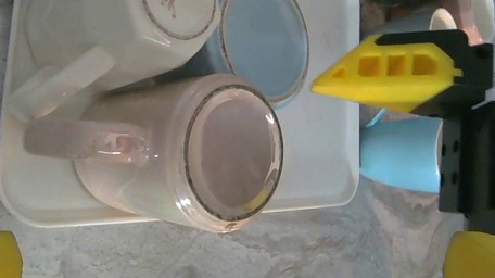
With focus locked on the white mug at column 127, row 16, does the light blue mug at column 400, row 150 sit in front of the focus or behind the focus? behind the focus
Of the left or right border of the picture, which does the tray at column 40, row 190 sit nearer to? left
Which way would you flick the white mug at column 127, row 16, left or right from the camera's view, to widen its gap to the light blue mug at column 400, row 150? left
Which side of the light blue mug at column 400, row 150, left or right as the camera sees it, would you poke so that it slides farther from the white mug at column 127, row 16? left
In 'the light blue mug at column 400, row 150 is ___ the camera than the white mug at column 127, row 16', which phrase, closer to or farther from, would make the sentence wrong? closer to
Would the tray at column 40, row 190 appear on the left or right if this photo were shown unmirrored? left
